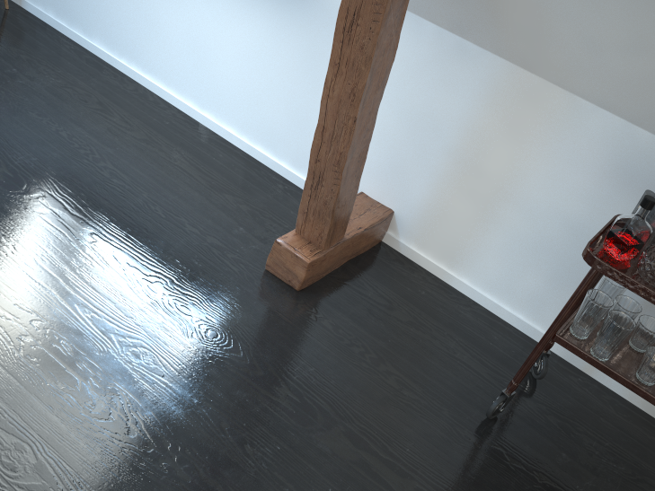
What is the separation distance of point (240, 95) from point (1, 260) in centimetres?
144

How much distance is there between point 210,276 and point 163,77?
1.42 m

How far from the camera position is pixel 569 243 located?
3.03 metres

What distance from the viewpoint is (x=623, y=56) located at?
2496mm

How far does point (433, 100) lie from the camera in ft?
10.3

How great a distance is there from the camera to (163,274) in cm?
291

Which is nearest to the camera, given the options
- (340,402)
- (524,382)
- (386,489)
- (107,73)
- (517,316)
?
(386,489)

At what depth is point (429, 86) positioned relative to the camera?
314cm

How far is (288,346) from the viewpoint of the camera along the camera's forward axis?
2.79m

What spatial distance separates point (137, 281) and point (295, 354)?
0.63 meters

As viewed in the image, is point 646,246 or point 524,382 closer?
point 646,246

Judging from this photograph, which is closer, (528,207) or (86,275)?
(86,275)

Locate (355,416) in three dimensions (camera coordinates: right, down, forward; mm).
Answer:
(91, 562, 2615)

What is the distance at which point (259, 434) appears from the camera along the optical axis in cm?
244

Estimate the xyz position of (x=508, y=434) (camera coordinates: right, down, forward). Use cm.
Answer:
(62, 65, 276)

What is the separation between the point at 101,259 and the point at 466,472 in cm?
147

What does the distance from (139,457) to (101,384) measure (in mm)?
291

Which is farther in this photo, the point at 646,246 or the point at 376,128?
the point at 376,128

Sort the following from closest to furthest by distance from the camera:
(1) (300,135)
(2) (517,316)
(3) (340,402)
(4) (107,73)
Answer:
(3) (340,402) < (2) (517,316) < (1) (300,135) < (4) (107,73)

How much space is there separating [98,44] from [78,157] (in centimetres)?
105

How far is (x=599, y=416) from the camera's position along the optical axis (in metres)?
2.97

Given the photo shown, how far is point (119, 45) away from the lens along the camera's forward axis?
4064 mm

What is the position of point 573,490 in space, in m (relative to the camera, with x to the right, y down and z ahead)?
(0.80, 0.80, 2.63)
